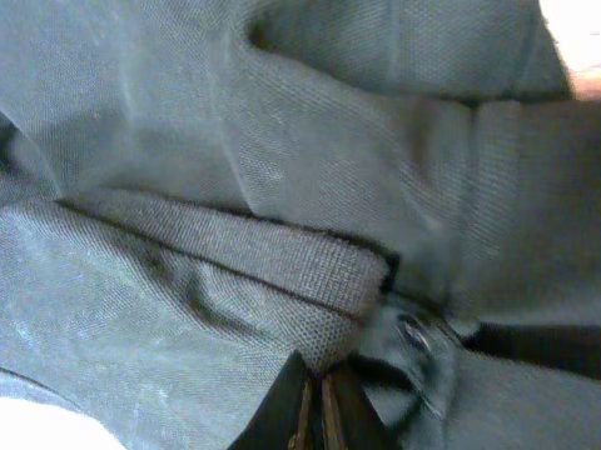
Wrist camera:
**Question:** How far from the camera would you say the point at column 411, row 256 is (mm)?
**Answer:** Roughly 103 millimetres.

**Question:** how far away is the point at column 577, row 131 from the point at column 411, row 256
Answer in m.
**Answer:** About 0.05 metres.

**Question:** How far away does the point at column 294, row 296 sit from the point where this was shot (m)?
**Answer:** Close to 0.11 metres.

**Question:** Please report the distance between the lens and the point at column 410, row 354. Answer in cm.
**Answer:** That's 11 centimetres.

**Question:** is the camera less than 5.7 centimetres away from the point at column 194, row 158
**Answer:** no

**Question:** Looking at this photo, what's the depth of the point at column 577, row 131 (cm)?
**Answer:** Approximately 9 centimetres.

